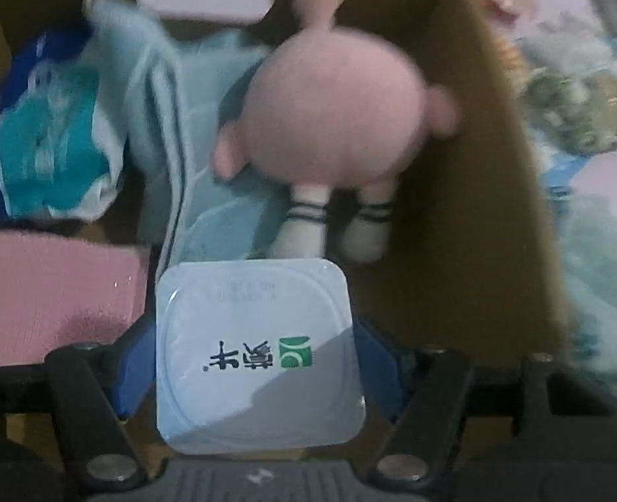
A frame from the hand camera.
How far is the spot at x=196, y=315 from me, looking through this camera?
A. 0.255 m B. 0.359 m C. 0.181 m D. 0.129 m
D.

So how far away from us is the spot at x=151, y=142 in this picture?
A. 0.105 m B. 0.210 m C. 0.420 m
B.

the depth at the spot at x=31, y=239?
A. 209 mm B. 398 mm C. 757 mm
A.

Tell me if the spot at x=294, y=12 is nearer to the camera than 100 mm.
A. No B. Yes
A.

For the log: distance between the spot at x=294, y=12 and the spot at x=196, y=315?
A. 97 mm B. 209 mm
B.

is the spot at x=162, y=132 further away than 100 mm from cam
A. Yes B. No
A.

